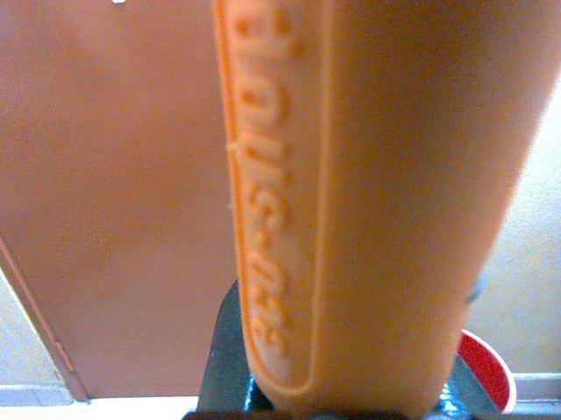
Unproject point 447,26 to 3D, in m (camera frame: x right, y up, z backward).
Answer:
(0.018, 0.021, -0.039)

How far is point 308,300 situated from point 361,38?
0.129 ft

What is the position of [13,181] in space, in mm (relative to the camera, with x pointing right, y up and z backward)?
(-517, 57, -660)

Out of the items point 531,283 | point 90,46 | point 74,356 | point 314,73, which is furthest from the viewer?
point 74,356

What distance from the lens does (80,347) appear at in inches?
34.56

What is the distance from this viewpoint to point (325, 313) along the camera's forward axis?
0.058 m

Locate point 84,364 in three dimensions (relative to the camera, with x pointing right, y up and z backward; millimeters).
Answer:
(-523, -399, -905)

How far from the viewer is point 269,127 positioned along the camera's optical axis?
1.95 inches

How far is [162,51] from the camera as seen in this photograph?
53.3 centimetres

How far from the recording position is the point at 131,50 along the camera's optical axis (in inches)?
21.04

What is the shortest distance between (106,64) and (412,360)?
2.064 ft

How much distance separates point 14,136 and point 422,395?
76.5 centimetres

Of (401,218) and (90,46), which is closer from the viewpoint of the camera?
(401,218)

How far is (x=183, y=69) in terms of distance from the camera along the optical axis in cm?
54.5

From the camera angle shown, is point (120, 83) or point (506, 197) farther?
point (120, 83)

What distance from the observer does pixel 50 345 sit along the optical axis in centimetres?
87.0

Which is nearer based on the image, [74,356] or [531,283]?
[531,283]

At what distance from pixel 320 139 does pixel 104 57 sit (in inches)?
24.24

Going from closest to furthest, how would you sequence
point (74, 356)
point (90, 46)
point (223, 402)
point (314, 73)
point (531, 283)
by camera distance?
point (314, 73)
point (223, 402)
point (90, 46)
point (531, 283)
point (74, 356)

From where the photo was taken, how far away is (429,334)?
0.188 ft

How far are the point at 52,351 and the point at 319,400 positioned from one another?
3.474 feet

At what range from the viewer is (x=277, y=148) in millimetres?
50
